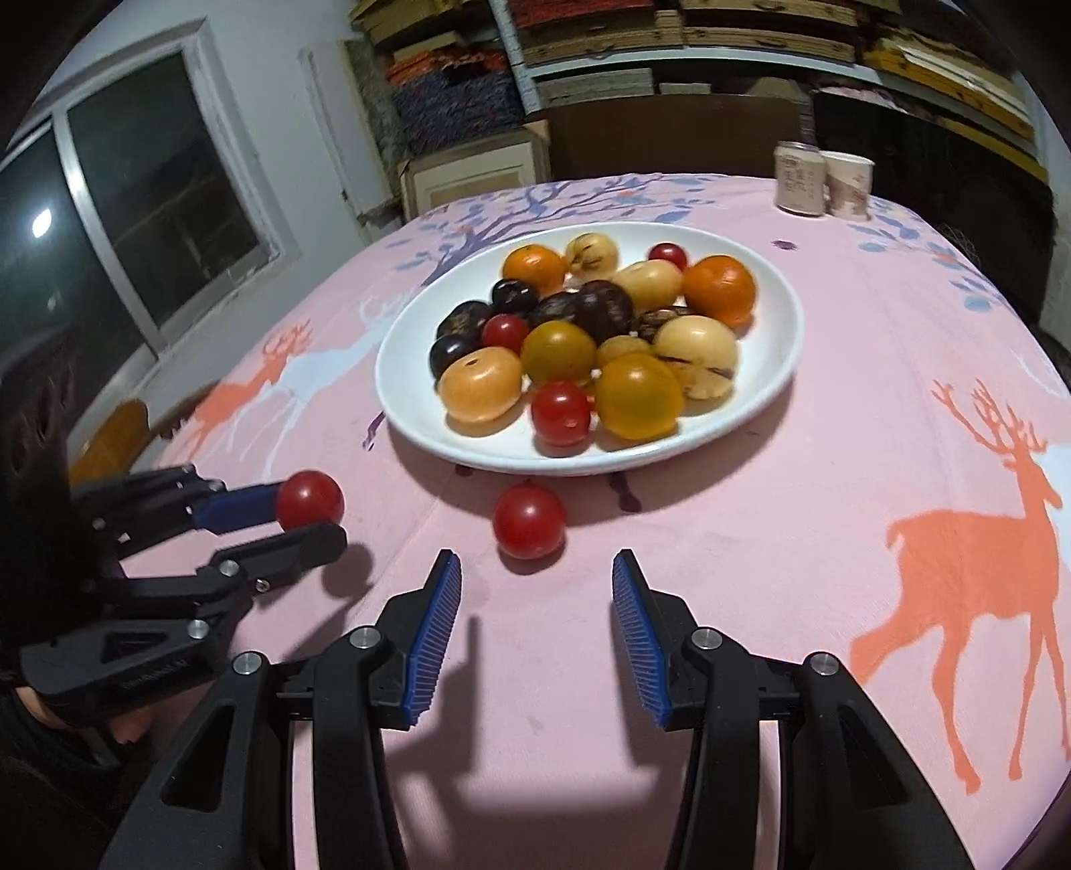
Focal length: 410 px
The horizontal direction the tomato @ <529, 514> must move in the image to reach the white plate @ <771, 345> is right.
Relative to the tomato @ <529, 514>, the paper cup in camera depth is farther.
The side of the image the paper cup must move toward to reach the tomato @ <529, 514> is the left.
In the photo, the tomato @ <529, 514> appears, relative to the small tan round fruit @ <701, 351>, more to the left.
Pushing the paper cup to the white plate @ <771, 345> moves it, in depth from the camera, closer
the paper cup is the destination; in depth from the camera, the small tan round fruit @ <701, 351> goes farther
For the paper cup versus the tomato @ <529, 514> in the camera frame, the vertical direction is up.
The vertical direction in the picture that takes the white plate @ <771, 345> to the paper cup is up.
